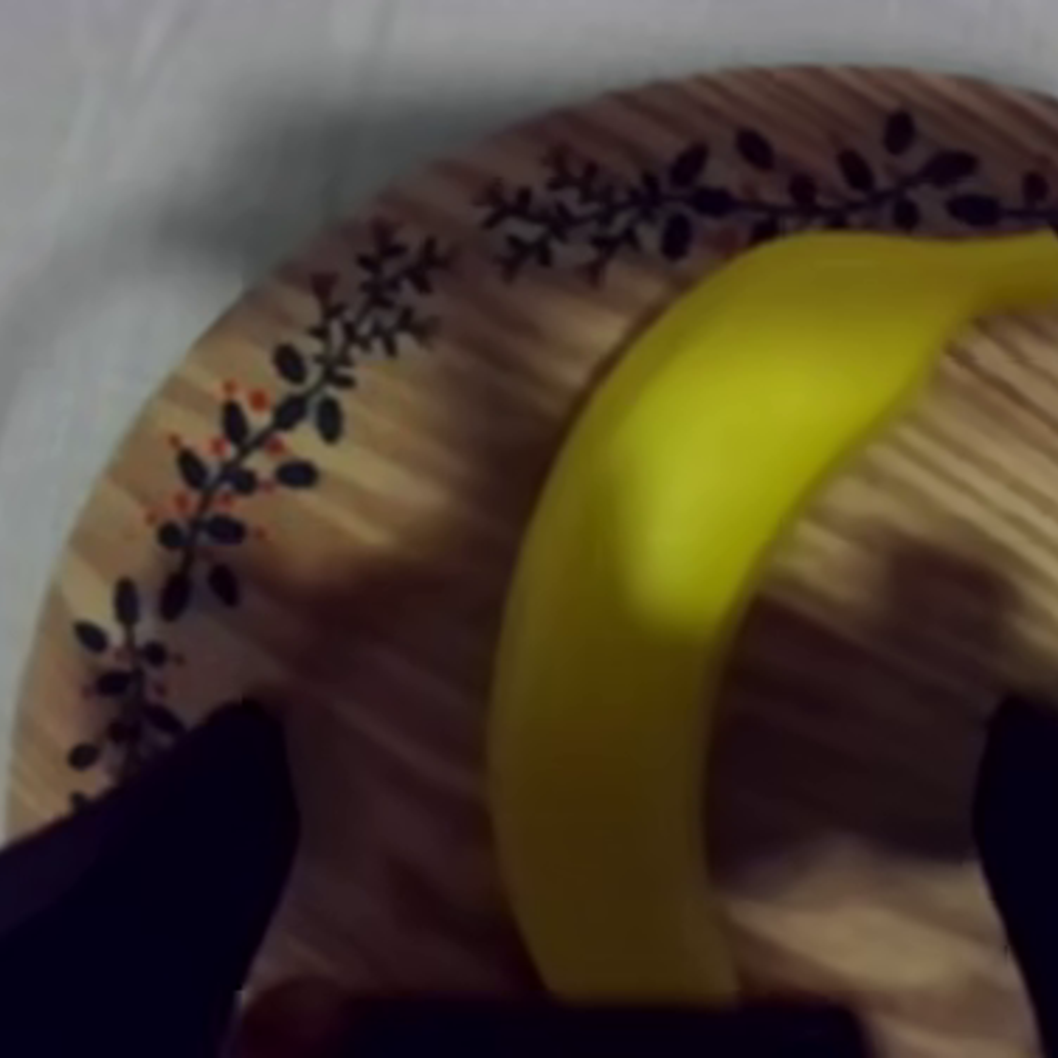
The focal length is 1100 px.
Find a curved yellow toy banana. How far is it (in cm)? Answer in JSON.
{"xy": [780, 361], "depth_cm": 14.0}
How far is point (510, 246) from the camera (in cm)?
16.6
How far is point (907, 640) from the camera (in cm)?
17.4
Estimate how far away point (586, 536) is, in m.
0.140
